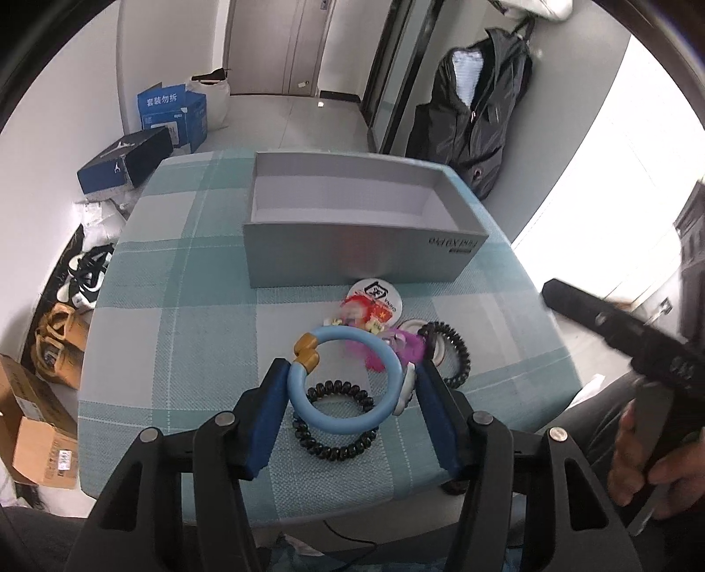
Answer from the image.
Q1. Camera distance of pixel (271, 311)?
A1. 18.7 centimetres

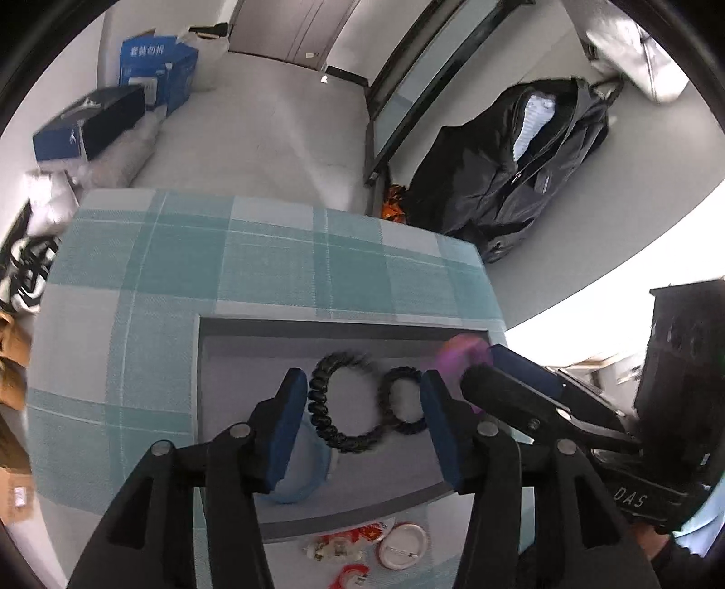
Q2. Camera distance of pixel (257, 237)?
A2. 20.2 centimetres

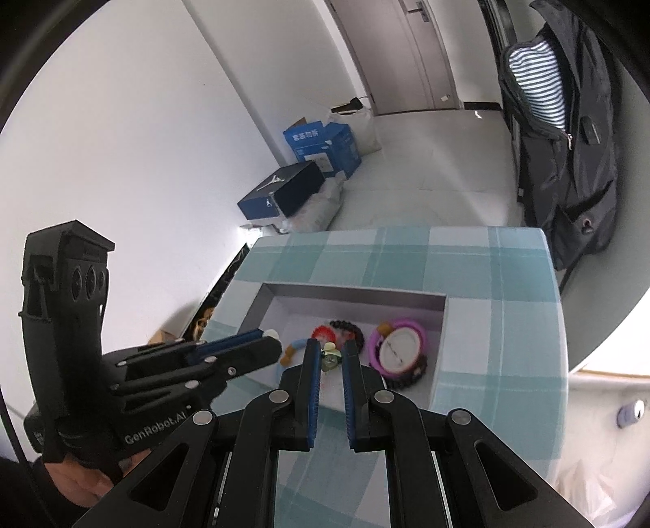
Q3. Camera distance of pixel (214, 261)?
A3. 104.6 centimetres

